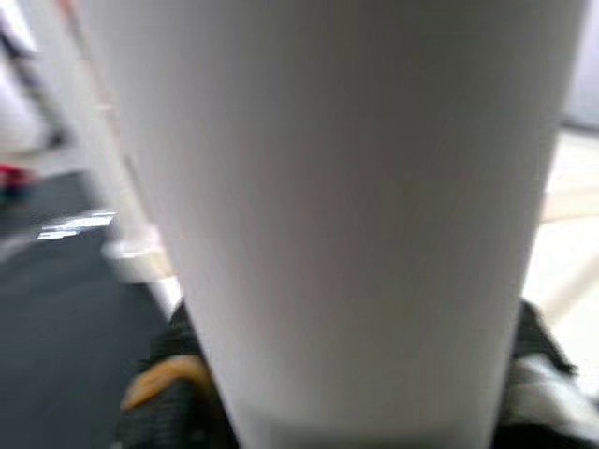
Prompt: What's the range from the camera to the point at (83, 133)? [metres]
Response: 0.279

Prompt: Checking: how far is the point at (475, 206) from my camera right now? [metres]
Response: 0.044

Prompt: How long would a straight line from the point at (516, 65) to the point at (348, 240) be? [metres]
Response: 0.025

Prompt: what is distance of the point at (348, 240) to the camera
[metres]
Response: 0.044

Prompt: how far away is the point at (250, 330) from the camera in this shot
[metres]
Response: 0.053

